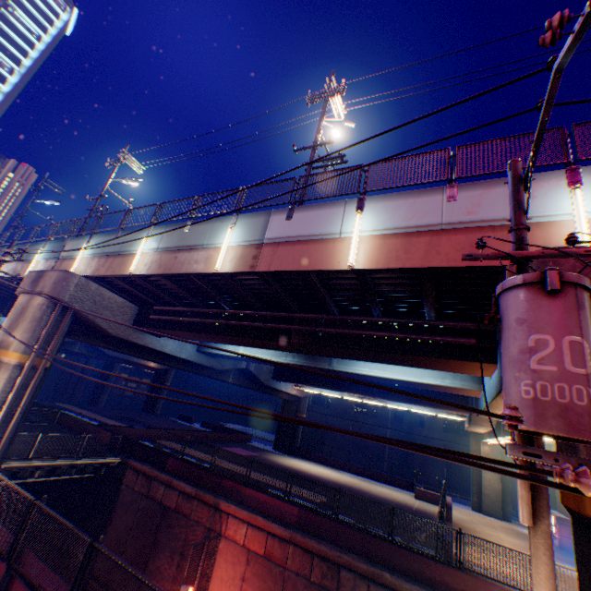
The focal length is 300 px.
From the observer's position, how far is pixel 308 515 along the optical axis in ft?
45.6

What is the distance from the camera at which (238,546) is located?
14.5m

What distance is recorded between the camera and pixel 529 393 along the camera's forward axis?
111 inches

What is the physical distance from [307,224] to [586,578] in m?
9.46

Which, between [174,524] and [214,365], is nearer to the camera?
[174,524]

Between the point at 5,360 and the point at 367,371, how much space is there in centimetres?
1719

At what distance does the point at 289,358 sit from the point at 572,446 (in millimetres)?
14212

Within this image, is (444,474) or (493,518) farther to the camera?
(444,474)

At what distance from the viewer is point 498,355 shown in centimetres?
872

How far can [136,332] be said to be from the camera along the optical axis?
1739cm

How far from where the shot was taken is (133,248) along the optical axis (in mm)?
13938

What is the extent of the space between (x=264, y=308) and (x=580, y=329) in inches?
451

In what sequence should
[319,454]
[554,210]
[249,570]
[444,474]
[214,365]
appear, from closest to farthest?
[554,210] < [249,570] < [214,365] < [319,454] < [444,474]

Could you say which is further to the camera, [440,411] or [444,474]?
[444,474]

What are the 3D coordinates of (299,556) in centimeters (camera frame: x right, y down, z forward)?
(19, 1168, 1323)

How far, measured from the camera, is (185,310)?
15328 mm

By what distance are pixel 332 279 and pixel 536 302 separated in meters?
7.12

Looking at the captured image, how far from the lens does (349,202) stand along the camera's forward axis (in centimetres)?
945

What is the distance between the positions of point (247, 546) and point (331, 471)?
19.0 meters

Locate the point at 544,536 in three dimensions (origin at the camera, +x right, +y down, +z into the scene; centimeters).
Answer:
(266, 257, 315)

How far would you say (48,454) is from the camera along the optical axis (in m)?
16.5

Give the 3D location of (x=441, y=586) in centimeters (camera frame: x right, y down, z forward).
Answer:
(549, 1094, 1109)

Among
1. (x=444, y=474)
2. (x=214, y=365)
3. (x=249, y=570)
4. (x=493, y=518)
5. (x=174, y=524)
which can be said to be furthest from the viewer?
(x=444, y=474)
